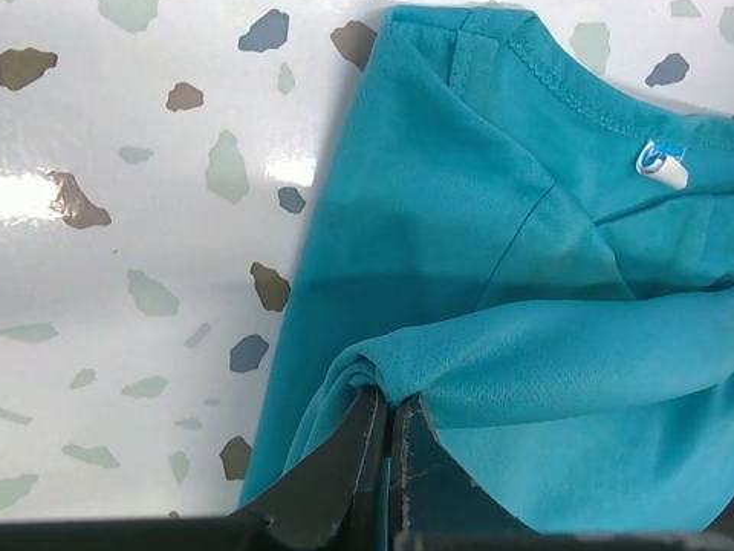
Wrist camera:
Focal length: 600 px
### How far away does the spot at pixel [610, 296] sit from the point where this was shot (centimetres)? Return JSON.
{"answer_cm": 23.7}

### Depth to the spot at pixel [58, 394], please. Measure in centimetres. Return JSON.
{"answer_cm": 19.7}

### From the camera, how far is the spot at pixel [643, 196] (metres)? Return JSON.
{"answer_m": 0.230}

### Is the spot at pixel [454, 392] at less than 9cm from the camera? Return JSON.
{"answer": false}

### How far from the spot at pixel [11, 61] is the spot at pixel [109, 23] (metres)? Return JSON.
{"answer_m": 0.026}

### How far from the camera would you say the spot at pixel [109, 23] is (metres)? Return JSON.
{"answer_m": 0.163}

